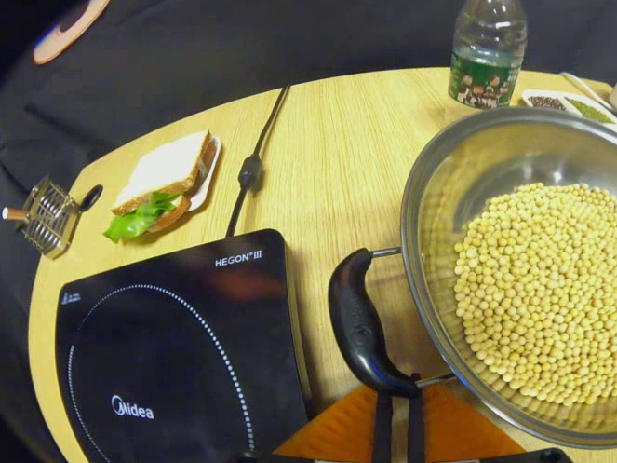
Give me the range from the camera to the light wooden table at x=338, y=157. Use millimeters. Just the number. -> 293
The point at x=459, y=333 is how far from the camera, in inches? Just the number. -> 5.6
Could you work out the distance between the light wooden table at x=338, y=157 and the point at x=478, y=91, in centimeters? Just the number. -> 15.5
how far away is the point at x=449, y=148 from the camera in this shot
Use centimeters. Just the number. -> 16.1
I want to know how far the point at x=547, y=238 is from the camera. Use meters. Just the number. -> 0.158
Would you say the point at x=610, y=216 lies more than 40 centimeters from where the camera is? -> No
